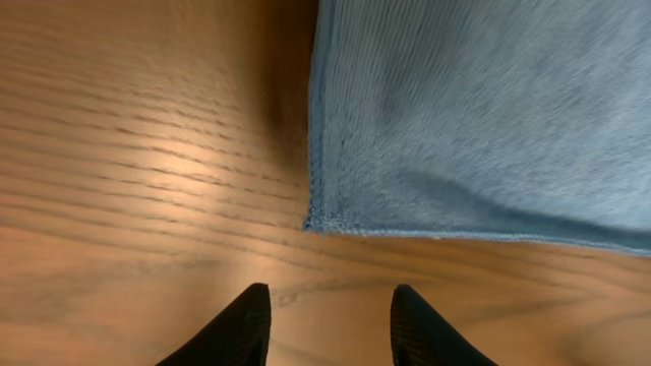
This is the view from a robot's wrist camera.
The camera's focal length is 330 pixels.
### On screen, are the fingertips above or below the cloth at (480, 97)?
below

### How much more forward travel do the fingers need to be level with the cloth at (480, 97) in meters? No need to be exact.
0.06m

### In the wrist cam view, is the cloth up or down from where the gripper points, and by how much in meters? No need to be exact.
up 0.05m

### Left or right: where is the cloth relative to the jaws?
right

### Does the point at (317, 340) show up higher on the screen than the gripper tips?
no

